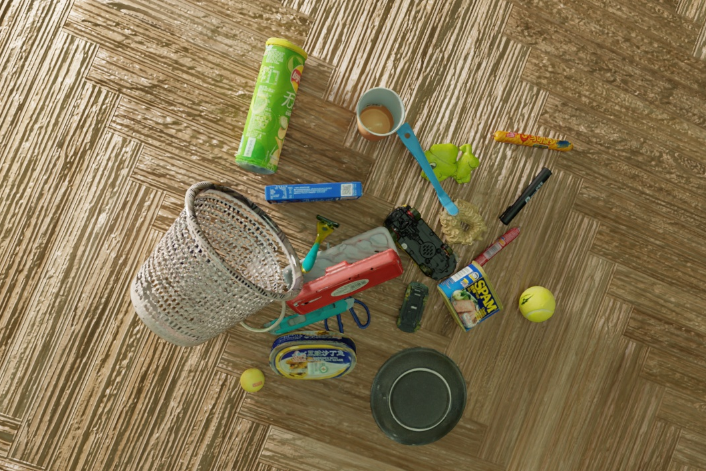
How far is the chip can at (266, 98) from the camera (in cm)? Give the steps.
Opposite edges: (288, 40), (252, 172)
Physical size parallel to the image plane ≈ 22.9 cm
Size in the image = √((288 − 252)² + (172 − 40)²) = 137 px
Focal length ≈ 610 px
Distance from the camera = focal length × physical size ÷ size in the image = 610 × 22.9 ÷ 137 = 102.0 cm
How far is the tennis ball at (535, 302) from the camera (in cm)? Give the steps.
Opposite edges: (518, 304), (555, 304)
Physical size parallel to the image plane ≈ 6.8 cm
Size in the image = 555 − 518 = 37 px
Distance from the camera = focal length × physical size ÷ size in the image = 610 × 6.8 ÷ 37 = 112.1 cm
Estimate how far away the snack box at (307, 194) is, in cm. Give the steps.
Opposite edges: (264, 194), (362, 190)
Physical size parallel to the image plane ≈ 16.6 cm
Size in the image = √((362 − 264)² + (194 − 190)²) = 98 px
Distance from the camera = focal length × physical size ÷ size in the image = 610 × 16.6 ÷ 98 = 103.3 cm
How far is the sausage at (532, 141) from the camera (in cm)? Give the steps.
Opposite edges: (493, 134), (573, 147)
Physical size parallel to the image plane ≈ 15.0 cm
Size in the image = √((573 − 493)² + (147 − 134)²) = 81 px
Distance from the camera = focal length × physical size ÷ size in the image = 610 × 15.0 ÷ 81 = 113.0 cm
